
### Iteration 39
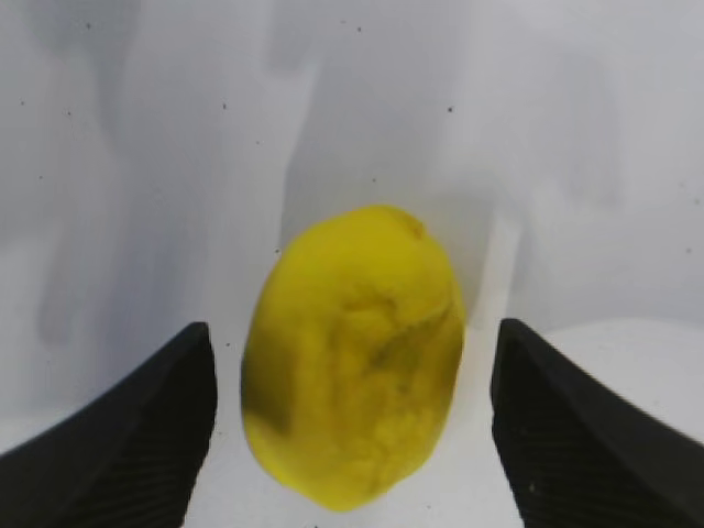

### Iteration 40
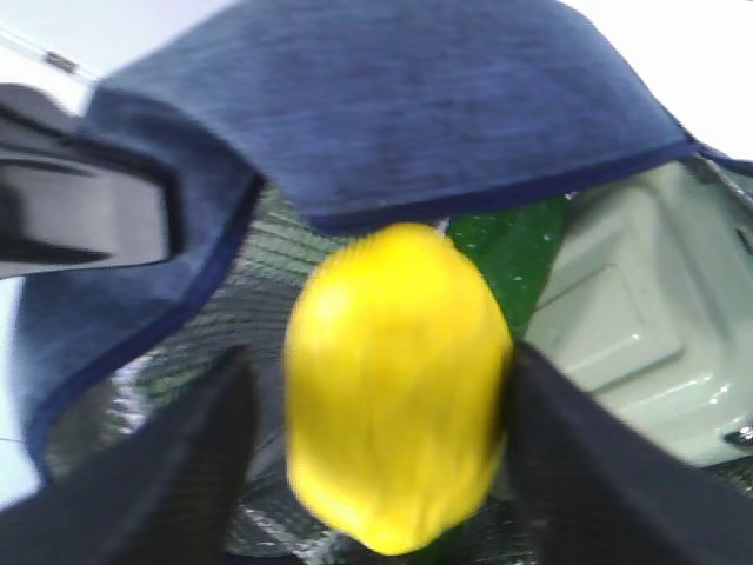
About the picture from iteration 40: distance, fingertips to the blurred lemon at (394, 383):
2 cm
